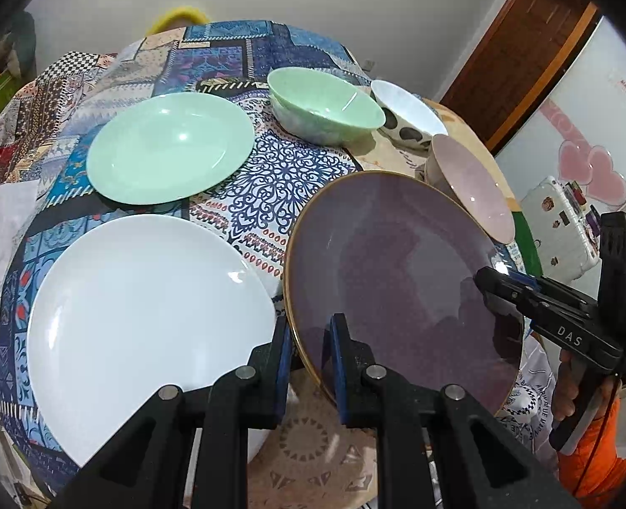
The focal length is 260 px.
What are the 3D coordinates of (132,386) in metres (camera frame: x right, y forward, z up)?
(-0.114, 0.117, -0.083)

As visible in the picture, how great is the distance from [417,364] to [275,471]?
11.0 centimetres

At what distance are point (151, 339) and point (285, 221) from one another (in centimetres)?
13.3

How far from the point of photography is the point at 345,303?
0.455ft

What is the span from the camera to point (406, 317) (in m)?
0.153

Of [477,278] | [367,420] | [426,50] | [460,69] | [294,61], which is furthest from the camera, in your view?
[460,69]

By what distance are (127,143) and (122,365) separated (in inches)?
8.86

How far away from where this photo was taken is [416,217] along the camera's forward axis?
0.191 metres

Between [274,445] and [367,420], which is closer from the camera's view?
[367,420]

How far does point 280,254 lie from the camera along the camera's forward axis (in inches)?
7.50

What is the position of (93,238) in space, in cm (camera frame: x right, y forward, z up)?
(-16.6, 14.2, 1.3)

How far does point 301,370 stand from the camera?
0.501ft

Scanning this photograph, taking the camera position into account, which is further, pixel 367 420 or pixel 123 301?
pixel 123 301

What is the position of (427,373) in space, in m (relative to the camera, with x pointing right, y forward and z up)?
(0.070, 0.135, -0.073)

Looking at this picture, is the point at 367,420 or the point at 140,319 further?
the point at 140,319

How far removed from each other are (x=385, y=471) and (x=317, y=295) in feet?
0.314

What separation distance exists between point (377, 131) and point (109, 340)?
38.3cm

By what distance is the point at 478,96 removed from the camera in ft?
4.824

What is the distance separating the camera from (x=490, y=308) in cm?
17.3

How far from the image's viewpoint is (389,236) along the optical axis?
17.5 centimetres

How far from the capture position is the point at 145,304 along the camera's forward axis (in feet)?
0.470

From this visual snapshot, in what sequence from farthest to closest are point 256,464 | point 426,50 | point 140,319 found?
point 426,50, point 140,319, point 256,464

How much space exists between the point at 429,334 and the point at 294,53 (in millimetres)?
651
